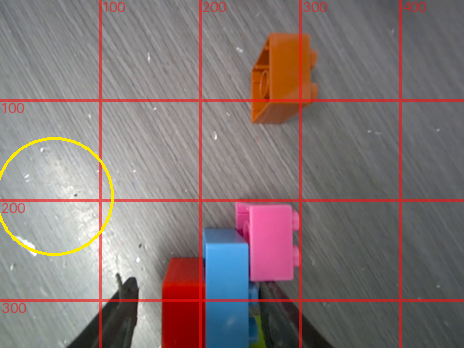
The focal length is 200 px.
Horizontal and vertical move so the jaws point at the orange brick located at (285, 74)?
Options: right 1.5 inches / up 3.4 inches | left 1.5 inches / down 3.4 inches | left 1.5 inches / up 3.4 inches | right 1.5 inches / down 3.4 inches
right 1.5 inches / up 3.4 inches
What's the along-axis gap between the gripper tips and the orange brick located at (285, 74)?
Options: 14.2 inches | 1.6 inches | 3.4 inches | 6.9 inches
1.6 inches
